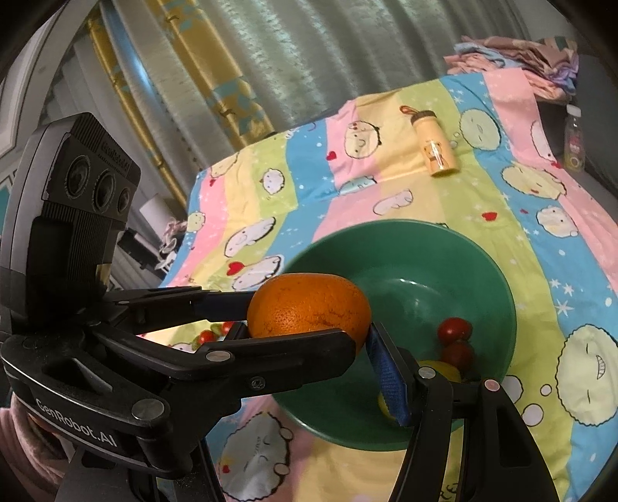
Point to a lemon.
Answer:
(440, 368)

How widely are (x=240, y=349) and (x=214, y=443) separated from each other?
243mm

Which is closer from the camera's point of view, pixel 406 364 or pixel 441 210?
pixel 406 364

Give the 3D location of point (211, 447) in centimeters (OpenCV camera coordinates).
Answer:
(-11.0, 21.1, 19.8)

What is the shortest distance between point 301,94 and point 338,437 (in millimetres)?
1075

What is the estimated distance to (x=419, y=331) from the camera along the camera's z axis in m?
0.215

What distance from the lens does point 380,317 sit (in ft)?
0.810

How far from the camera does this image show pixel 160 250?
2.925 feet

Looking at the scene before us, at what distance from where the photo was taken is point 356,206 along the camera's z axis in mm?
454

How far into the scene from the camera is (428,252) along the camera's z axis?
0.220 meters

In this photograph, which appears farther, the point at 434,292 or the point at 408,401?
the point at 434,292

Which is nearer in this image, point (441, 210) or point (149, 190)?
point (441, 210)

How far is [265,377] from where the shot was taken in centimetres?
6.3

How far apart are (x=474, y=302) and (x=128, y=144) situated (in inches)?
68.37

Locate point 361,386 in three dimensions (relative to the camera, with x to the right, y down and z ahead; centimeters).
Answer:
(4.7, 10.5, 18.2)

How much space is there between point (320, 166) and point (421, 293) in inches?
17.57

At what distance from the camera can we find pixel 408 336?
0.217m

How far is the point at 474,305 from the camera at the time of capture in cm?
18.2
